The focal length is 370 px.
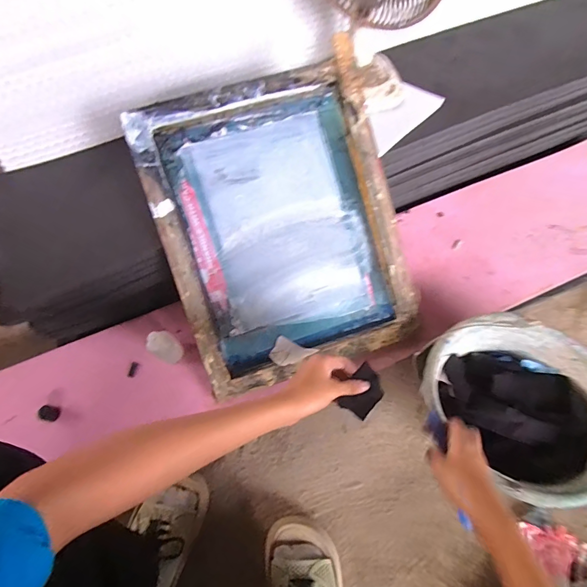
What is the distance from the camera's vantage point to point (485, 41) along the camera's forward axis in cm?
82.6

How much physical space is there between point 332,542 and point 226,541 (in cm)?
16.2

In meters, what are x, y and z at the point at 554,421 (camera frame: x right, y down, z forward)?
(0.365, 0.179, 0.514)

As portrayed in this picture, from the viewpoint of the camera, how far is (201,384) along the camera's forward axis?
2.132 ft

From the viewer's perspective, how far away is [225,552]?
55.6 cm

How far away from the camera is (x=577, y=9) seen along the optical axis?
2.809 feet

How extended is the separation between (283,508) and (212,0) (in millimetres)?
846

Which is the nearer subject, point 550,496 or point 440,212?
point 550,496

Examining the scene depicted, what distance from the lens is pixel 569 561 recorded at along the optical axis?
50.8 cm

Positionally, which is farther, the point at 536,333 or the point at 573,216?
the point at 573,216

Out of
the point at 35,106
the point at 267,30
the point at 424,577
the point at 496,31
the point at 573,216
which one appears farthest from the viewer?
the point at 496,31

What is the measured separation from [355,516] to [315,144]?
59.5 centimetres

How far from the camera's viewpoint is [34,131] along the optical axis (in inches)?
25.44

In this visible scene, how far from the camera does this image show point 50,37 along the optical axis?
557 mm

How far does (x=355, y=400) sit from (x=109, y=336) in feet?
1.508

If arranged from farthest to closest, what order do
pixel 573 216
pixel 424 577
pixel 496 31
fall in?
pixel 496 31 > pixel 573 216 > pixel 424 577

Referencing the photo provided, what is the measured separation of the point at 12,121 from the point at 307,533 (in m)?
0.811

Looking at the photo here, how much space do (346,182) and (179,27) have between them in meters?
0.390

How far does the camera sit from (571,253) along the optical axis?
28.23 inches

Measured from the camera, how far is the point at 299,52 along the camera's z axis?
2.394 feet

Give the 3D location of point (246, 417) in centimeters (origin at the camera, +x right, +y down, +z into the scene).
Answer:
(-4.4, 11.6, 34.5)

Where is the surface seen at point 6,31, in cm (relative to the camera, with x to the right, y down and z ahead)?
(-41.2, -37.6, 52.7)

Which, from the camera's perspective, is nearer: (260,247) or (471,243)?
(260,247)
